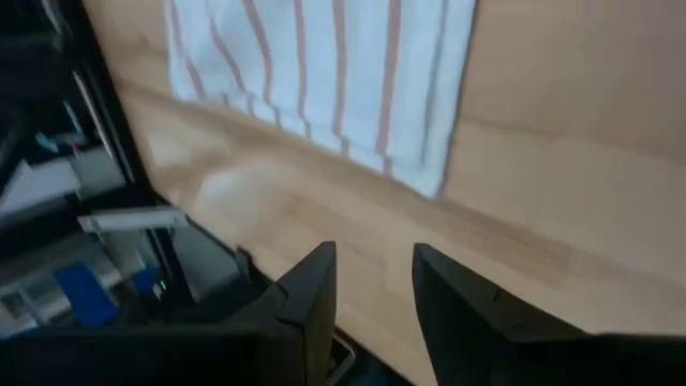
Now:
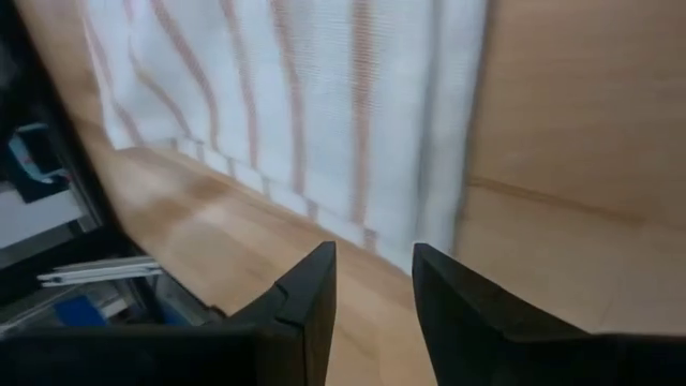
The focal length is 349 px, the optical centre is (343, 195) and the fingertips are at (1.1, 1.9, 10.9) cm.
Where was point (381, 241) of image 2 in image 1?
[396, 165]
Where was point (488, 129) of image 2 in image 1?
[472, 80]
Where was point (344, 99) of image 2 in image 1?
[378, 59]
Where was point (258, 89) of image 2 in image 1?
[311, 52]
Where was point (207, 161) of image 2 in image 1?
[255, 112]
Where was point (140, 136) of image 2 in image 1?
[204, 90]
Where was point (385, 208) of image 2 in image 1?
[401, 141]
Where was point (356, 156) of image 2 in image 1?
[383, 101]
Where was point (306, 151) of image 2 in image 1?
[344, 100]
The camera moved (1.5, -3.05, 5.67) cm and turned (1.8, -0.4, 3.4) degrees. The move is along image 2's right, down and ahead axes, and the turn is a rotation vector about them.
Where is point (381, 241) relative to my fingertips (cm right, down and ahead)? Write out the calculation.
Match in image 1: (396, 165)
Lens distortion: small
Corrected for the turn = (396, 165) rotated by (-1.8, 0.4, -3.4) degrees = (397, 173)
Parallax in y = 173 - 241 = -68 px
Pixels from centre = 173 - 195 = -22 px
Depth = (focal length * move down - pixels from centre * move ahead) / parallax = (349 * (-3.05) - (-22) * 5.67) / (-68) = (-1064.45 - (-124.74)) / (-68) = -939.71 / (-68) = 13.8 cm
Right of the camera = (x - centre x) * depth / focal length = (381 - 343) * 13.8 / 349 = 1.5 cm
Down from the camera = (y - centre y) * depth / focal length = (241 - 195) * 13.8 / 349 = 1.8 cm
From the fingertips = (right, down, depth) - fingertips = (1.5, 1.8, 13.8) - (1.1, 1.9, 10.9) = (0.4, -0.1, 2.9) cm
Between the fingers? no
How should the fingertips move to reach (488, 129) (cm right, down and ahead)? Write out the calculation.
Match in image 1: (472, 80)
Lens distortion: small
Corrected for the turn = (472, 80) rotated by (-1.8, 0.4, -3.4) degrees = (467, 84)
Parallax in y = 84 - 129 = -45 px
Pixels from centre = 84 - 195 = -111 px
Depth = (focal length * move down - pixels from centre * move ahead) / parallax = (349 * (-3.05) - (-111) * 5.67) / (-45) = (-1064.45 - (-629.37)) / (-45) = -435.08 / (-45) = 9.7 cm
Right of the camera = (x - centre x) * depth / focal length = (488 - 343) * 9.7 / 349 = 4.0 cm
Down from the camera = (y - centre y) * depth / focal length = (129 - 195) * 9.7 / 349 = -1.8 cm
From the fingertips = (right, down, depth) - fingertips = (4.0, -1.8, 9.7) - (1.1, 1.9, 10.9) = (2.9, -3.7, -1.2) cm
Between the fingers? no
